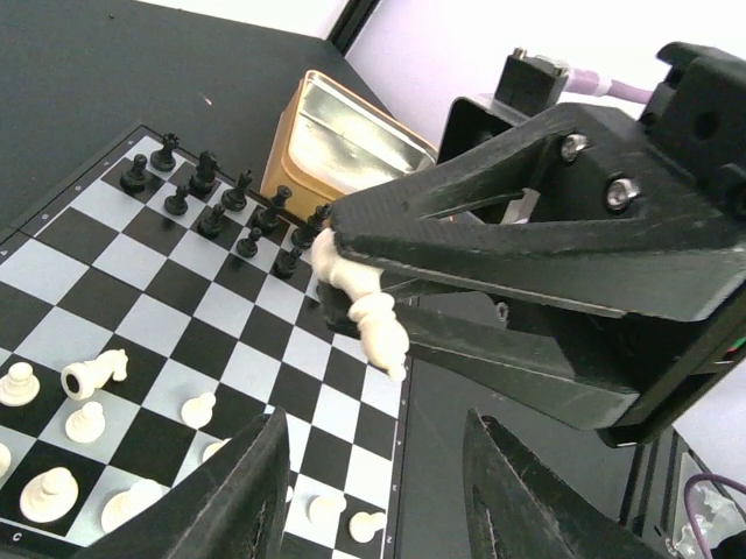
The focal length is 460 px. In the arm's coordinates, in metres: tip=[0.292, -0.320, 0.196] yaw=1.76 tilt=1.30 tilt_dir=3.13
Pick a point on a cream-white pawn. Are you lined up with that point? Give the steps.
Cream-white pawn: pixel (19, 384)
Where the gripper would land if lowered straight down: below the picture
Error right in the picture ≈ -0.087 m
Error up in the picture ≈ 0.066 m
Picture right, in the arm's axes = (cos(yaw), sin(yaw)) = (cos(1.76), sin(1.76)) = (-0.188, 0.982)
Picture up, in the arm's axes = (-sin(yaw), cos(yaw)) = (-0.982, -0.188)
Move = error right × picture right + error up × picture up = -0.087 × (-0.188, 0.982) + 0.066 × (-0.982, -0.188) = (-0.048, -0.098) m
Target = tip + move = (0.292, -0.320) + (-0.048, -0.098) = (0.244, -0.418) m
Length of the move = √((-0.048)² + (-0.098)²) = 0.109 m
Lined up (within 0.02 m)? 0.109 ≥ 0.02, so no
